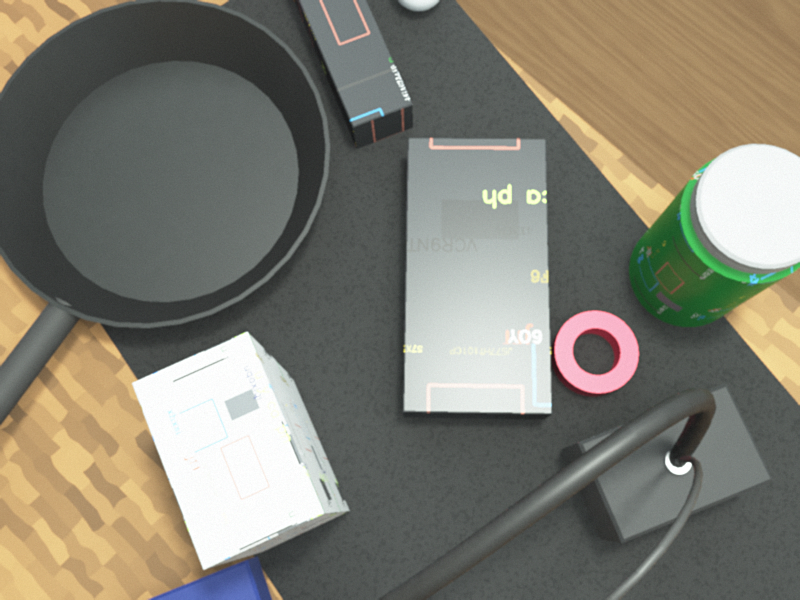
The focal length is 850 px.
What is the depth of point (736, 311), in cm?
58.9
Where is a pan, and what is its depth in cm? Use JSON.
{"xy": [152, 170], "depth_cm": 61.8}
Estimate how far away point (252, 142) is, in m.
0.621
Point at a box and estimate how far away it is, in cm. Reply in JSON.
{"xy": [238, 450], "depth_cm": 41.6}
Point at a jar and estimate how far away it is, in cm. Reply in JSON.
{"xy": [721, 237], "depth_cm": 45.0}
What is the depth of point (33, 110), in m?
0.608
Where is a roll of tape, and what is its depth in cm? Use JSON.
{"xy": [612, 335], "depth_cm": 56.8}
